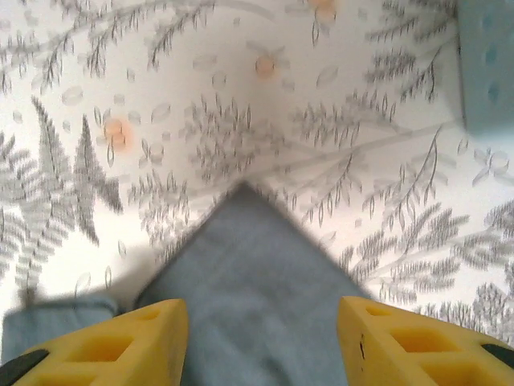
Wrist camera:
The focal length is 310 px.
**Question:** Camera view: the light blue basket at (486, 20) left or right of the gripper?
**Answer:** Right

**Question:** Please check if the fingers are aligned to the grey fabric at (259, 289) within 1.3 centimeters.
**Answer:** No

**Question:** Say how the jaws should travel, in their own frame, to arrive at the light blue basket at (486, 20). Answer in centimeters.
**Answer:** 9.8 centimeters right / 8.2 centimeters up / 8.4 centimeters forward

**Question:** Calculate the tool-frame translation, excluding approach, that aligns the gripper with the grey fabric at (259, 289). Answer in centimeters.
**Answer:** 0.1 centimeters left / 3.0 centimeters down

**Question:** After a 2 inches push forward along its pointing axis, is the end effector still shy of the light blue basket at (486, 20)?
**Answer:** Yes

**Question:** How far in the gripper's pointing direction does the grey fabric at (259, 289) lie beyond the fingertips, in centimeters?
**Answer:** 4.3 centimeters

